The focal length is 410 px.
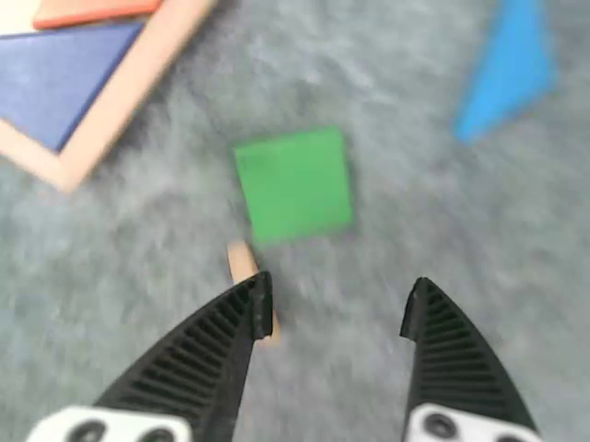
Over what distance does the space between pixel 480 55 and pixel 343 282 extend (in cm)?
9.4

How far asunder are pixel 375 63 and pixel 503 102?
1.68 inches

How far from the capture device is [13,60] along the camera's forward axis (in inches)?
4.63

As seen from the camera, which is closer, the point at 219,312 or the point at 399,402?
the point at 219,312

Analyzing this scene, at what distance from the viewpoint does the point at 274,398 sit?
0.184 m

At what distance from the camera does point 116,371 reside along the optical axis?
6.79 inches

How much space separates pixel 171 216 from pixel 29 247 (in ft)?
0.170

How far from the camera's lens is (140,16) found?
0.384 feet

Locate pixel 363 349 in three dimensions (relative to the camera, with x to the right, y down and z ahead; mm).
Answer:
(26, 55, 178)

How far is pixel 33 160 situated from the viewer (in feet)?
0.424

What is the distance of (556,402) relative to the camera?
0.197 metres

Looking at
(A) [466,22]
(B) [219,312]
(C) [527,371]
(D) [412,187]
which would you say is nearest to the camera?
(B) [219,312]

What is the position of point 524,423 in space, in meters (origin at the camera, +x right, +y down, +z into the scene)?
(0.040, 0.037, 0.076)

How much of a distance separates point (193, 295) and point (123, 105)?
7.5cm

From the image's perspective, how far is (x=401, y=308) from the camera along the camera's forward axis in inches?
6.78

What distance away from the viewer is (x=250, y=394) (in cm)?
18.2

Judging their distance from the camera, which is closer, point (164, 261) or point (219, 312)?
point (219, 312)

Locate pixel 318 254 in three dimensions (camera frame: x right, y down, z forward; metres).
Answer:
(0.006, 0.013, 0.161)

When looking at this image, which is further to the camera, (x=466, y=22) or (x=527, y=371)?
(x=527, y=371)

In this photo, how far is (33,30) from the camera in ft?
0.397

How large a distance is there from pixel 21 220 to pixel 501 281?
183 millimetres

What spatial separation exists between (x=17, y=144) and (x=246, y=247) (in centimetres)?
7.9

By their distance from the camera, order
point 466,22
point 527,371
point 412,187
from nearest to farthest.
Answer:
point 466,22, point 412,187, point 527,371
